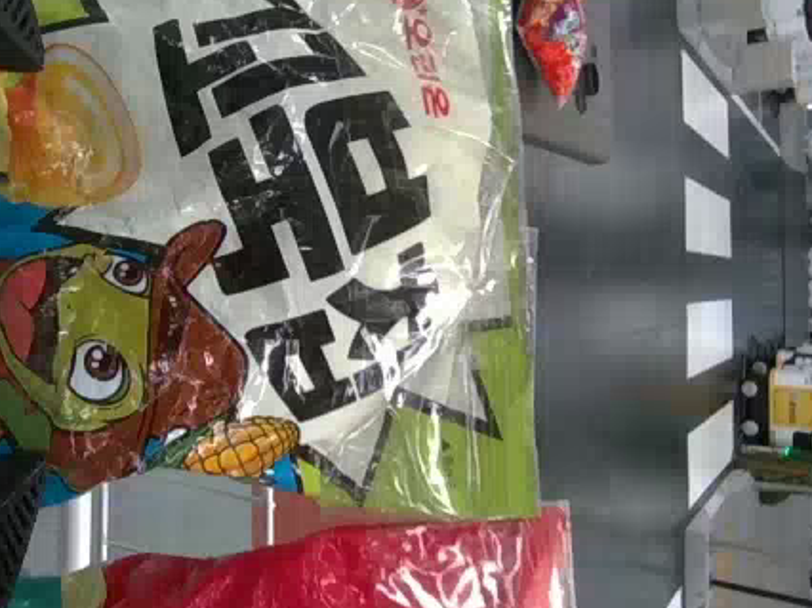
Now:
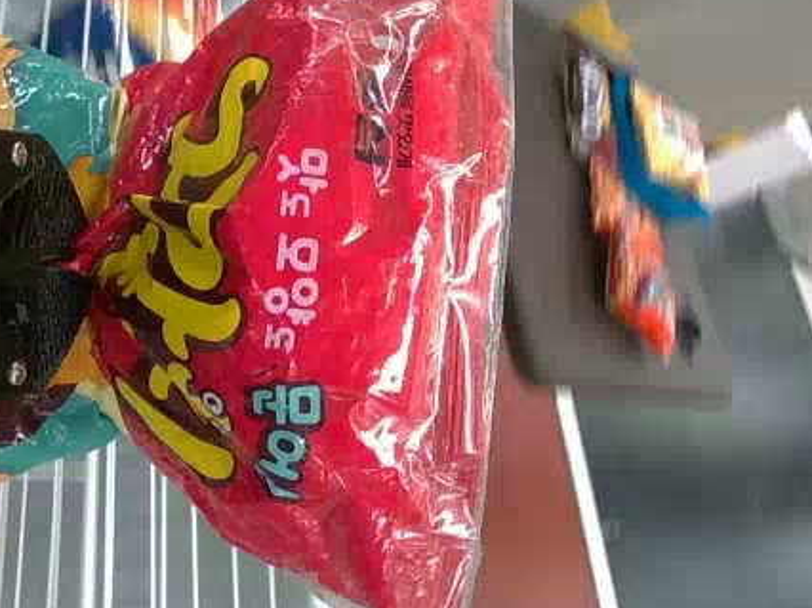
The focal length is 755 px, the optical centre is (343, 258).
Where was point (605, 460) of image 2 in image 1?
hidden
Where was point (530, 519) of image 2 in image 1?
hidden
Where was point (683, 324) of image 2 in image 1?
[585, 73]
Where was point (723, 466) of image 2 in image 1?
[570, 229]
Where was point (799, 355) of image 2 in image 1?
[664, 141]
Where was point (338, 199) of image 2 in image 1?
moved
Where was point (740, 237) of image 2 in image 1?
[644, 12]
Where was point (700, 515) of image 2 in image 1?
[539, 269]
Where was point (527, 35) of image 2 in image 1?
out of view
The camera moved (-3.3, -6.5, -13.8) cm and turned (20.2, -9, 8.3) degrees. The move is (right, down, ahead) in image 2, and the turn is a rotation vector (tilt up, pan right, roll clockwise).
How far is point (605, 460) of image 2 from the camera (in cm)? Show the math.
Same point in image 1: hidden, so can't triangulate
Depth ≈ 260.9 cm
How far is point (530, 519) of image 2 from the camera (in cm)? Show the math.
Same point in image 1: hidden, so can't triangulate
Depth ≈ 218.7 cm
